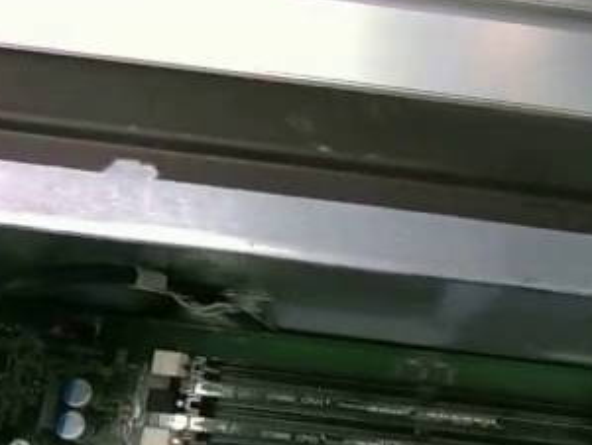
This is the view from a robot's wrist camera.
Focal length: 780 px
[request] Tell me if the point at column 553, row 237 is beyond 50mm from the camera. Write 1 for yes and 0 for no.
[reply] 1
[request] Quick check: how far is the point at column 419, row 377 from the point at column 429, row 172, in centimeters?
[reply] Roughly 14.9cm in a straight line.
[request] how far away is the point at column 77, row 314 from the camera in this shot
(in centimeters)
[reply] That's 23.1cm.
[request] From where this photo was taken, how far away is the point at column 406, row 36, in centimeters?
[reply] 27.5cm.
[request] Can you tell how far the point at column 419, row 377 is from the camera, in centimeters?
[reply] I'd estimate 21.9cm.
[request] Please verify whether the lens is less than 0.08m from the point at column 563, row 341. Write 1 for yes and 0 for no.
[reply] 0
